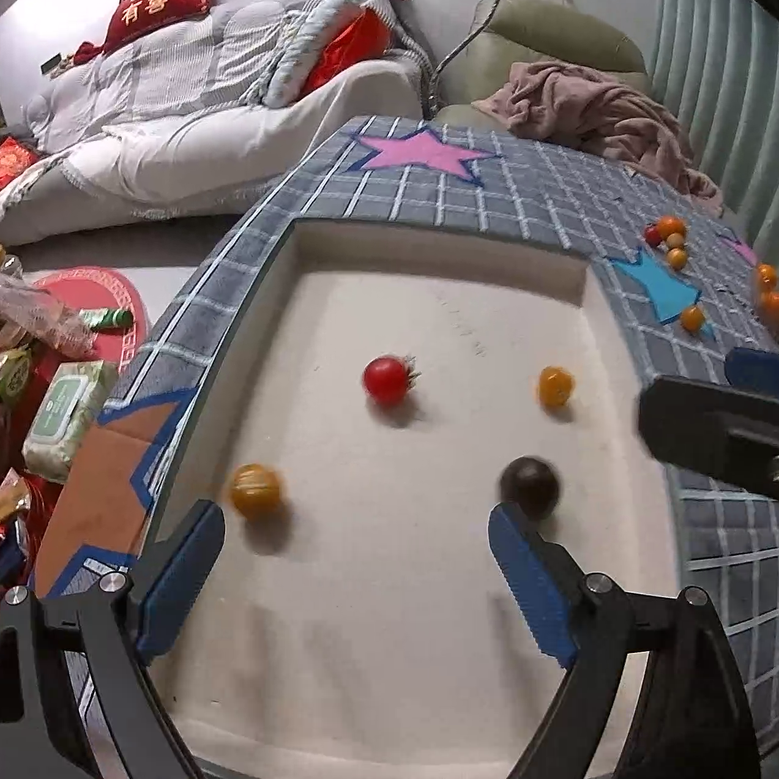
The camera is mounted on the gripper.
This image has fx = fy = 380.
Q1. Panning a tight window horizontally from the dark tomato seen at x=529, y=486 toward the red tomato seen at x=386, y=378: is that a pan to the right or left?
A1. Left

Q2. If I poke the dark tomato seen at x=529, y=486 on its left side, will it slide toward the centre of the photo?
A2. No

